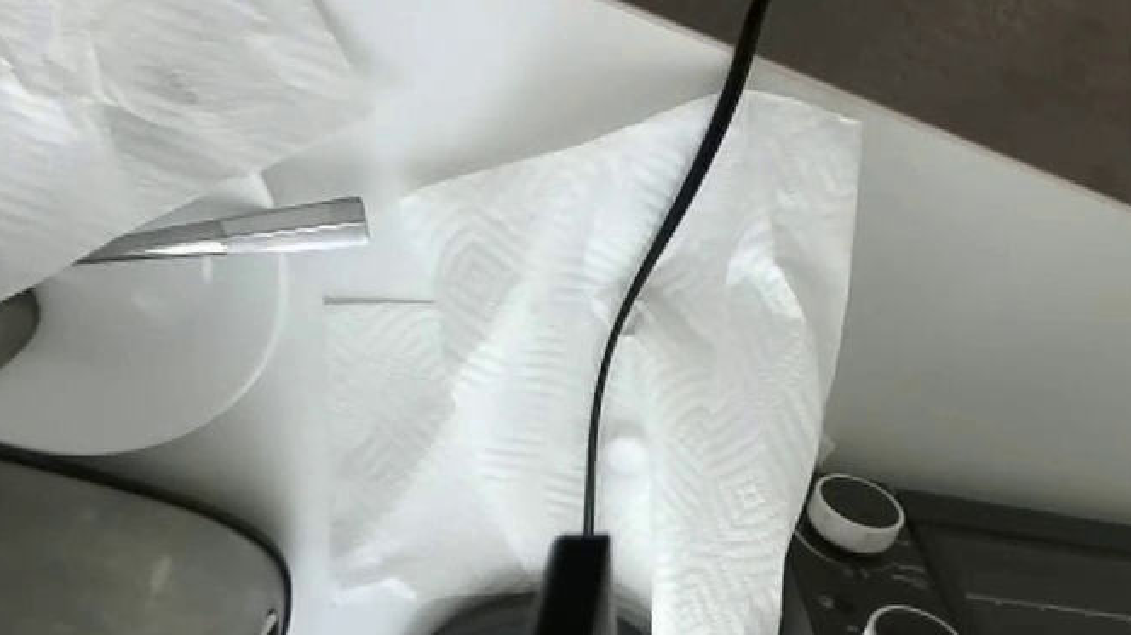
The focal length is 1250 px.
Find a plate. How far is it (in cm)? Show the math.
Pixel: (147, 354)
Edge pixels: (77, 267), (91, 456)
Size in pixels = sqrt((91 - 77)^2 + (456 - 267)^2) = 190 px
Physical size: about 8.0 cm
Depth = focal length * physical size / size in pixels = 1250 * 8.0 / 190 = 52.6 cm
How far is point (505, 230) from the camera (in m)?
0.524
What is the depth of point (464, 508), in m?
0.585
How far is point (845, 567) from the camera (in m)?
0.543
